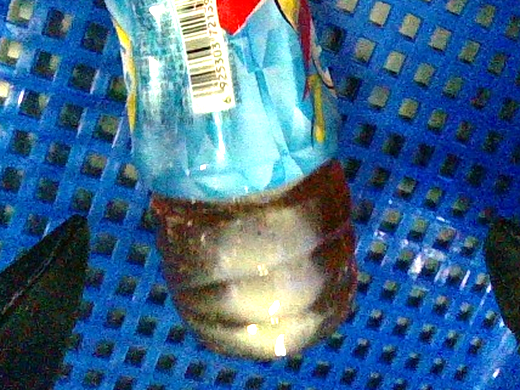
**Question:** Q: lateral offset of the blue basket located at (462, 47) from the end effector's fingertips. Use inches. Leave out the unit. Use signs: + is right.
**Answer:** 3.0

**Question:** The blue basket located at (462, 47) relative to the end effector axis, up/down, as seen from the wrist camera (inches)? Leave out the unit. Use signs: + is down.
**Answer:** -0.1

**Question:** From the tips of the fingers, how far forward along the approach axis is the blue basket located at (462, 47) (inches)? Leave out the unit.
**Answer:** 4.0

